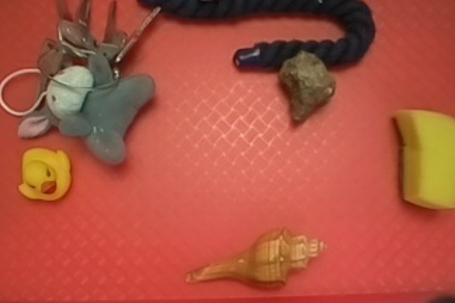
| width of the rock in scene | 2.6 cm |
